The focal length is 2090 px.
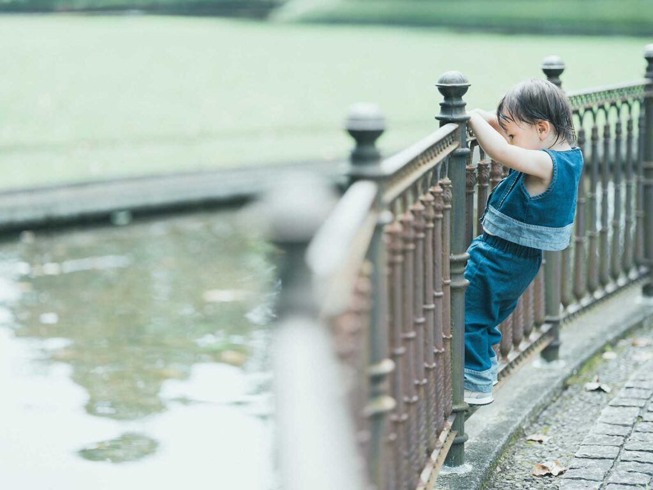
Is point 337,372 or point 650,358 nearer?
point 337,372

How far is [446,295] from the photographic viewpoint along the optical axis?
21.5 feet

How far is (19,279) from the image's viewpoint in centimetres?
1611

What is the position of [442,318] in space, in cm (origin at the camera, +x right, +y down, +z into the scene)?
(36, 23, 652)

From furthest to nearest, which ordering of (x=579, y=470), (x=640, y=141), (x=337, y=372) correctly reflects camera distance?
(x=640, y=141), (x=579, y=470), (x=337, y=372)

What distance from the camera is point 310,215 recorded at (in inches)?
123

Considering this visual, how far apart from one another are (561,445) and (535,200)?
1.60m

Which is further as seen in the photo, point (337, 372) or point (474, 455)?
point (474, 455)

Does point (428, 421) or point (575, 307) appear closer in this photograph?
point (428, 421)

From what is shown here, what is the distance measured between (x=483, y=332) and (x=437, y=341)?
105cm

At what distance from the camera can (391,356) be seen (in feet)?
16.1

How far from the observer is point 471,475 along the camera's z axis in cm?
725

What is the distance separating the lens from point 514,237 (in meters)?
7.00

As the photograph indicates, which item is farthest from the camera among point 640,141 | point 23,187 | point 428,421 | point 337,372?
point 23,187

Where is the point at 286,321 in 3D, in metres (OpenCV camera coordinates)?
(-0.06, 0.11, 3.07)

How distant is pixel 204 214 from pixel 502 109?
613 inches

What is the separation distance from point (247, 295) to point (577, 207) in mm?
4999

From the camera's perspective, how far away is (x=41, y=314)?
13.9 meters

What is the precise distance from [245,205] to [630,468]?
15572mm

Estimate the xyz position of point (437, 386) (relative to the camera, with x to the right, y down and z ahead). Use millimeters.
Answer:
(335, 426, 6297)

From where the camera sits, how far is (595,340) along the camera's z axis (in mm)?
10562

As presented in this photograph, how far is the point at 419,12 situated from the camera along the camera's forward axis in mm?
51781

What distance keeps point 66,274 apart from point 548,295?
306 inches
